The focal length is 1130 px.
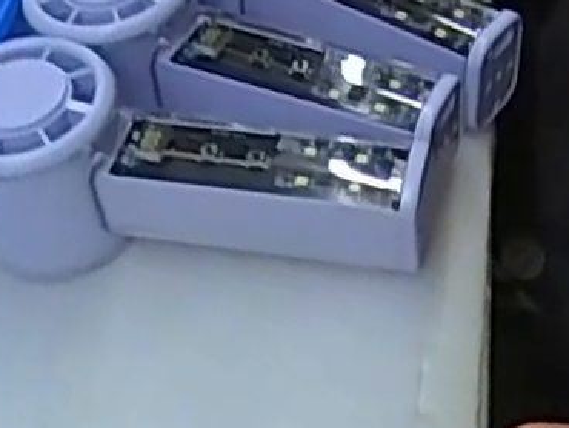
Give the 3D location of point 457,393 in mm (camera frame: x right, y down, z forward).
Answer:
(49, 50, 321)

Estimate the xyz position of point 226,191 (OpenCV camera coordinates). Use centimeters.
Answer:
(-1.7, -0.7, 34.1)

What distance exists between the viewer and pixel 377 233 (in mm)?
335

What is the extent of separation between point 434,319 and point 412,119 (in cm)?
6.2

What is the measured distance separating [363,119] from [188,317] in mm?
82

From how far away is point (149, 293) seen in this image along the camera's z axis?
362 millimetres

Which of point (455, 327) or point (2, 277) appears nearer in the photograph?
point (455, 327)

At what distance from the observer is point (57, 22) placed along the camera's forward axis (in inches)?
14.75

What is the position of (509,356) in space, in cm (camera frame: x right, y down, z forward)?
(12.3, 7.7, 62.1)

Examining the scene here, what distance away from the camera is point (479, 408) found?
319 millimetres

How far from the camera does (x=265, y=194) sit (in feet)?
1.108

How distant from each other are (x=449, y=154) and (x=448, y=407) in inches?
3.47

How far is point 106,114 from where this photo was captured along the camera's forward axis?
35.0cm

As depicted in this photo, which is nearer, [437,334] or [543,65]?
[437,334]

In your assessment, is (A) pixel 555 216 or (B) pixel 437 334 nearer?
(B) pixel 437 334

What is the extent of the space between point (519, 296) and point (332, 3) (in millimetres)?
262

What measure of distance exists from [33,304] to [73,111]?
0.068m

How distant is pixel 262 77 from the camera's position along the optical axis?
0.370 m

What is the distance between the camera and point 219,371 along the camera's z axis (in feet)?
1.115

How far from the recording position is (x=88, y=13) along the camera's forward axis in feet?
1.232

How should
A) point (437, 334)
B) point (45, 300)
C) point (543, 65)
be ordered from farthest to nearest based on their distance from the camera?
point (543, 65) → point (45, 300) → point (437, 334)

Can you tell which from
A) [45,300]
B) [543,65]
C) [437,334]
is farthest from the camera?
[543,65]

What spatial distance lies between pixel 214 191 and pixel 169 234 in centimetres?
2.9
